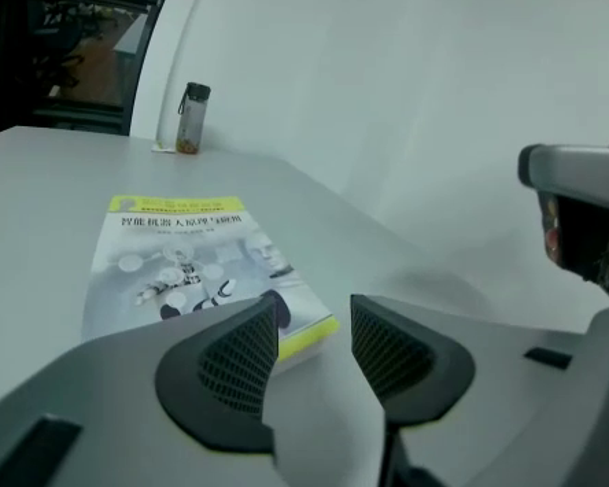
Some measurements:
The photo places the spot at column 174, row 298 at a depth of six inches.
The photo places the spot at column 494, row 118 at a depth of sixteen inches.
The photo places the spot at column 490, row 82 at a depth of fifteen inches.
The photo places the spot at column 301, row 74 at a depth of twenty-six inches.
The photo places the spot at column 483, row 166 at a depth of nineteen inches.
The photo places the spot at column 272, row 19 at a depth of eighteen inches.
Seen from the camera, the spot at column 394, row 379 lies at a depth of three inches.
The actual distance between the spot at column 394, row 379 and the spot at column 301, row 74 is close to thirty-six inches.
